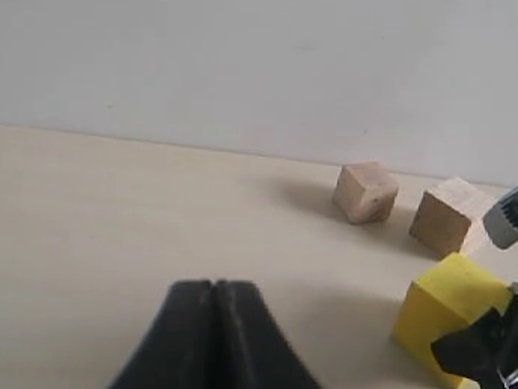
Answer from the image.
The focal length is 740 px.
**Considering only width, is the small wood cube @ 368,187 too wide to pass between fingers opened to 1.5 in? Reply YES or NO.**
YES

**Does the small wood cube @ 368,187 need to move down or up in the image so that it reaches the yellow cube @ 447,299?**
down

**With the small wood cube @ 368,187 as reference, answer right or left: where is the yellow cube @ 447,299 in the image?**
right

